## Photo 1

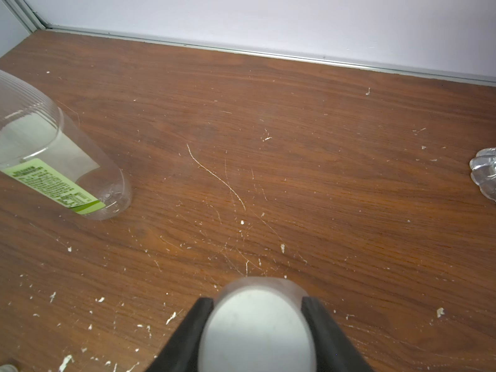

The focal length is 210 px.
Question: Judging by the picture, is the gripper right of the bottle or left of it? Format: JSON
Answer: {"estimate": "right"}

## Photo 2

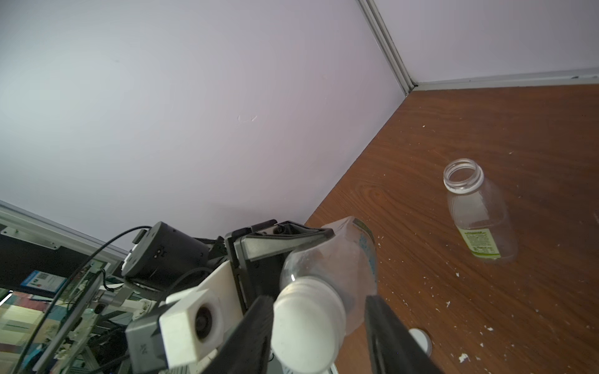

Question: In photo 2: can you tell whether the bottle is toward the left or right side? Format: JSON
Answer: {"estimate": "right"}

